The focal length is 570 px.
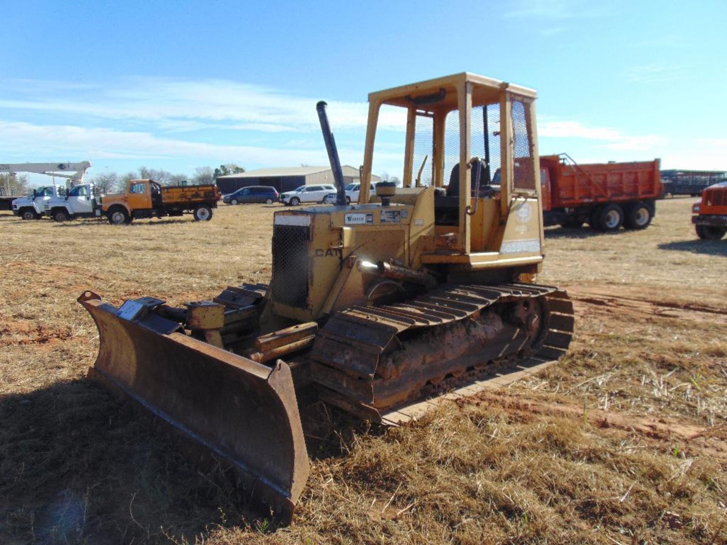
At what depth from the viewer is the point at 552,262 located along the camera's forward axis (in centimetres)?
1353

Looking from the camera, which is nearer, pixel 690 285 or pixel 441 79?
pixel 441 79

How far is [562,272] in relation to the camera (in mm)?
12133

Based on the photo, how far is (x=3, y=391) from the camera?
5.16m

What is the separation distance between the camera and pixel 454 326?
17.2 ft

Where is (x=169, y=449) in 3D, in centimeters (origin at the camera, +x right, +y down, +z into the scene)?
(-144, 131, 421)

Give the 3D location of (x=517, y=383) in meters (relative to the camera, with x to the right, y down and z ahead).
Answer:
(1.49, 1.08, 5.50)

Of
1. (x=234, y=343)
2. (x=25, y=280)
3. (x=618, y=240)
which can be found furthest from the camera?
(x=618, y=240)

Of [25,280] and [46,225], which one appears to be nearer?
[25,280]

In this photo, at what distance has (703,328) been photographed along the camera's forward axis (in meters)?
7.33

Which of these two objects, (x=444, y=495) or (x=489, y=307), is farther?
(x=489, y=307)

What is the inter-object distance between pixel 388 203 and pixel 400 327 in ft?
5.21

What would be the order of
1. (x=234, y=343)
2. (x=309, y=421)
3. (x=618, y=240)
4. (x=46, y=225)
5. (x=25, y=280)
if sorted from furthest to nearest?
(x=46, y=225), (x=618, y=240), (x=25, y=280), (x=234, y=343), (x=309, y=421)

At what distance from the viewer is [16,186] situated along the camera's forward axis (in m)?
50.0

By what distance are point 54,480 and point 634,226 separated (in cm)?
2109

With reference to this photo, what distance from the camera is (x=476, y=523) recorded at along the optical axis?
10.6ft

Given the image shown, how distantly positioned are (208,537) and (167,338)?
5.16ft

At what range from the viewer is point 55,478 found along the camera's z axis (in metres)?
3.82

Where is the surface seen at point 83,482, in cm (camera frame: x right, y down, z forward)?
(-186, 140, 377)

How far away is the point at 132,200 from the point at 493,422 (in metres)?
24.9

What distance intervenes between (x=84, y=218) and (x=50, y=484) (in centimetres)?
2875

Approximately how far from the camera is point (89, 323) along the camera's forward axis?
24.7ft

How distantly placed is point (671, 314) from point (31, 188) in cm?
5416
